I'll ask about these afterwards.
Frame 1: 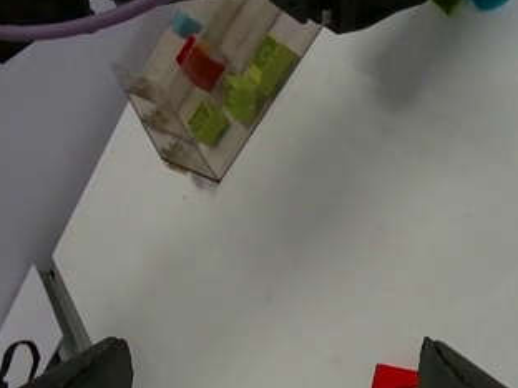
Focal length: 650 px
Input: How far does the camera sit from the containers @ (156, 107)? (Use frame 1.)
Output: roughly 708 millimetres
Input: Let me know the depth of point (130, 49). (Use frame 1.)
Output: roughly 913 millimetres
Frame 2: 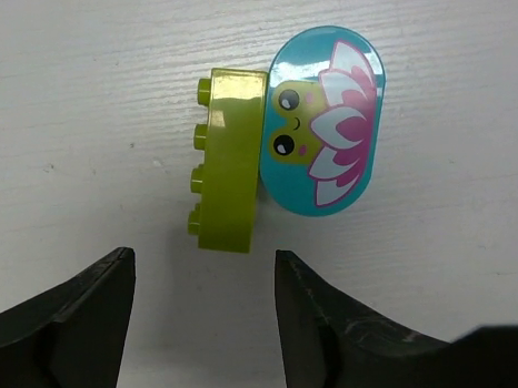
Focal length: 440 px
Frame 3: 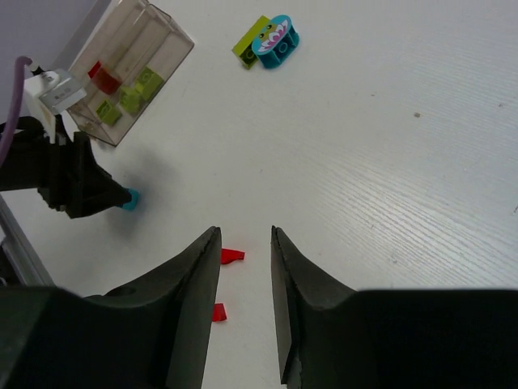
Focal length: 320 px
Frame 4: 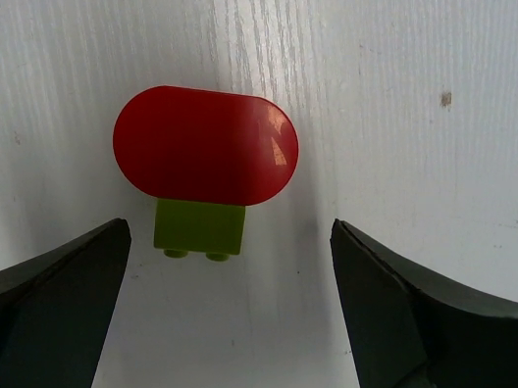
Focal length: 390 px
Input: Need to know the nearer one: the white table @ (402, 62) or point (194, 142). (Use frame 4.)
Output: point (194, 142)
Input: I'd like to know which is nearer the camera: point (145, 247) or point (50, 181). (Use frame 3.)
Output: point (50, 181)
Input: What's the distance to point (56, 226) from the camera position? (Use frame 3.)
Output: roughly 572 millimetres
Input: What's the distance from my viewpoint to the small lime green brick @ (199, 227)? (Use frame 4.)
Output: roughly 139 millimetres
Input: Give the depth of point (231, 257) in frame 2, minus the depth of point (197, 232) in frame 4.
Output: 51 millimetres
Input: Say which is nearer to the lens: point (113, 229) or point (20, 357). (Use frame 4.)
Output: point (20, 357)
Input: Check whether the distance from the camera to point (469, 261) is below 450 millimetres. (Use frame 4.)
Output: yes
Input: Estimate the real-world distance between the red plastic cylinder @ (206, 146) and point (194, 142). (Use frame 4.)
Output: roughly 4 millimetres
